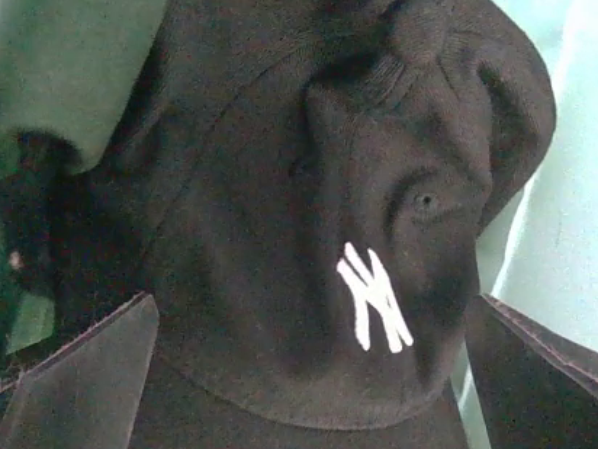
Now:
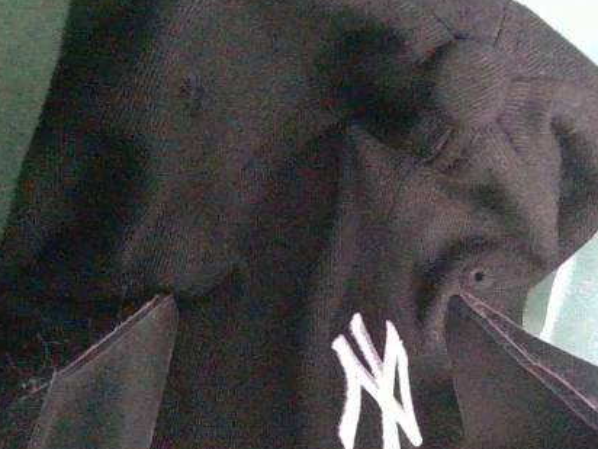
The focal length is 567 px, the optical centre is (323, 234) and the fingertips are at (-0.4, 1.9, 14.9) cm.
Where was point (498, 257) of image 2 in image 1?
[440, 182]
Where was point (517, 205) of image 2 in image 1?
[454, 135]
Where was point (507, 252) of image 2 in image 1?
[447, 176]
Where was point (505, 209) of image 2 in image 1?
[444, 139]
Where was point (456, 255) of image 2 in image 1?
[408, 183]
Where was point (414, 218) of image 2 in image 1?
[375, 152]
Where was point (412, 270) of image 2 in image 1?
[378, 199]
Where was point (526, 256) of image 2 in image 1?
[462, 179]
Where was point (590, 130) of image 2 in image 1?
[515, 80]
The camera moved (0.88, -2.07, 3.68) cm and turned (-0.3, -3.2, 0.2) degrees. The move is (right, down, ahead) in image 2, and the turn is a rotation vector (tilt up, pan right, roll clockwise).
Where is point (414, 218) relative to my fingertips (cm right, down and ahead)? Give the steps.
In image 1: (375, 152)
Lens distortion: small
With the camera's turn undone = (375, 152) rotated by (0.3, 3.2, -0.2) degrees = (407, 148)
Shift in y = 148 - 218 = -70 px
Pixels from centre = 148 - 234 = -86 px
Depth = (focal length * move down - pixels from centre * move ahead) / shift = (567 * (-2.07) - (-86) * 3.68) / (-70) = (-1173.69 - (-316.48)) / (-70) = -857.21 / (-70) = 12.2 cm
Right of the camera = (x - centre x) * depth / focal length = (414 - 323) * 12.2 / 567 = 2.0 cm
Down from the camera = (y - centre y) * depth / focal length = (218 - 234) * 12.2 / 567 = -0.3 cm
From the fingertips = (right, down, depth) - fingertips = (2.0, -0.3, 12.2) - (-0.4, 1.9, 14.9) = (2.4, -2.2, -2.7) cm
Would closing now pinch that exact spot? no
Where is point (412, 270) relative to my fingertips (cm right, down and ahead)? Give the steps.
In image 1: (378, 199)
Lens distortion: small
With the camera's turn undone = (378, 199) rotated by (0.3, 3.2, -0.2) degrees = (410, 196)
Shift in y = 196 - 270 = -74 px
Pixels from centre = 196 - 234 = -38 px
Depth = (focal length * move down - pixels from centre * move ahead) / shift = (567 * (-2.07) - (-38) * 3.68) / (-74) = (-1173.69 - (-139.84)) / (-74) = -1033.85 / (-74) = 14.0 cm
Right of the camera = (x - centre x) * depth / focal length = (412 - 323) * 14.0 / 567 = 2.2 cm
Down from the camera = (y - centre y) * depth / focal length = (270 - 234) * 14.0 / 567 = 0.9 cm
From the fingertips = (right, down, depth) - fingertips = (2.2, 0.9, 14.0) - (-0.4, 1.9, 14.9) = (2.6, -1.0, -0.9) cm
Would closing now pinch that exact spot? maybe
